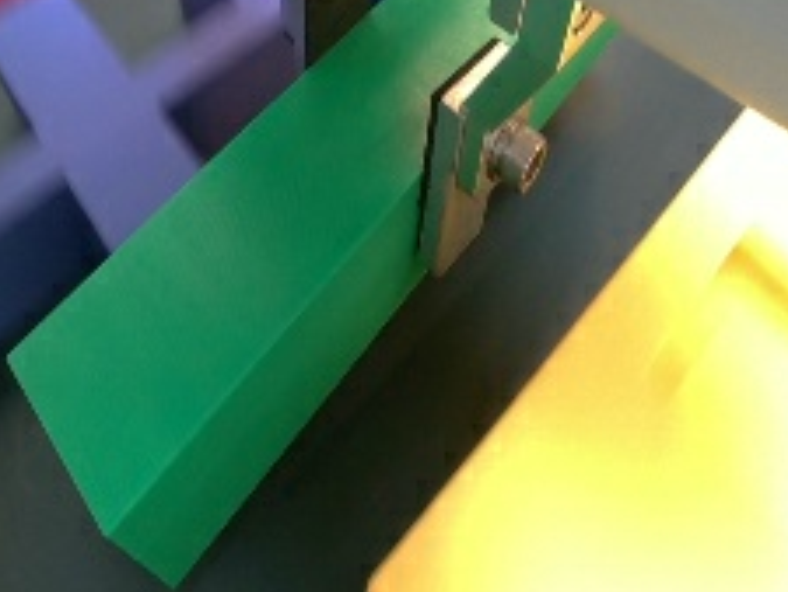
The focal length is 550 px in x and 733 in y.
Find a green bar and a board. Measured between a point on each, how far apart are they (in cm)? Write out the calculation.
Green bar: at (264, 303), depth: about 10.8 cm
Board: at (625, 502), depth: about 9.2 cm
Offset across the image: about 6.8 cm
Depth offset = 10.8 - 9.2 = 1.6 cm
Distance = sqrt(offset across the image^2 + depth offset^2) = sqrt(6.8^2 + 1.6^2) = 7.0 cm
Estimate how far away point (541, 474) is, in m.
0.094
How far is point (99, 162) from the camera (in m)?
0.156
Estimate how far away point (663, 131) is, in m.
0.205
